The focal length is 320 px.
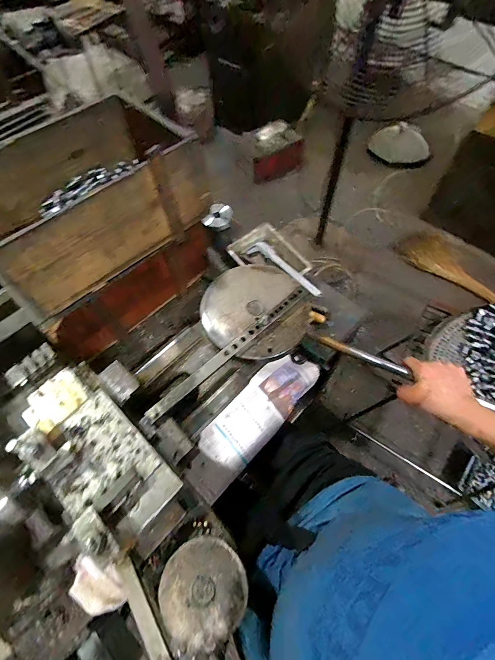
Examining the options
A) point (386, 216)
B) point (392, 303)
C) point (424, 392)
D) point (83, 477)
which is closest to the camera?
point (83, 477)

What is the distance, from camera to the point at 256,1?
1.63 metres

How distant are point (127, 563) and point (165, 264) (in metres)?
0.50

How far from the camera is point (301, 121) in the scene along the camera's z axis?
1.92 m

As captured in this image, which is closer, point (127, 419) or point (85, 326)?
point (127, 419)

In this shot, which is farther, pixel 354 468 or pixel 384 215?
pixel 384 215

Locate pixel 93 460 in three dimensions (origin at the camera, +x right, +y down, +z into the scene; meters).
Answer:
(-0.193, 0.165, 0.406)

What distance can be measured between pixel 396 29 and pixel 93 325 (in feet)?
3.54

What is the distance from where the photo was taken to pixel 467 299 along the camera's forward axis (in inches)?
64.12

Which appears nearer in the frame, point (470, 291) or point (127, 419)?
point (127, 419)

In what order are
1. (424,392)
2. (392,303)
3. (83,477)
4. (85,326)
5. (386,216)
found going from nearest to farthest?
1. (83,477)
2. (424,392)
3. (85,326)
4. (392,303)
5. (386,216)

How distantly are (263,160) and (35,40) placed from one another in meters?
1.40

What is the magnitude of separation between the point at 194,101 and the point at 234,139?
1.171ft

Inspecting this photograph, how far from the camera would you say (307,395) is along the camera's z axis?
133.6 centimetres

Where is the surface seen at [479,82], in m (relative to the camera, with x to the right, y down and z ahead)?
(1.382, -1.472, 1.918)

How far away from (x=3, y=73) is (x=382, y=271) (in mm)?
1654

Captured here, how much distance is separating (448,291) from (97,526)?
6.008ft

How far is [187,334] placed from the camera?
1.886 ft

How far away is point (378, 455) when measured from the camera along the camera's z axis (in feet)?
4.21

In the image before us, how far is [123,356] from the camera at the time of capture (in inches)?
27.51

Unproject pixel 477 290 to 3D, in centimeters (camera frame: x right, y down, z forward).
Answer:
(114.8, -19.6, 161.4)

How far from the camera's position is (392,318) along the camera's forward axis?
156.4cm

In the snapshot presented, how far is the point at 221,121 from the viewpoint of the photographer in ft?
6.99
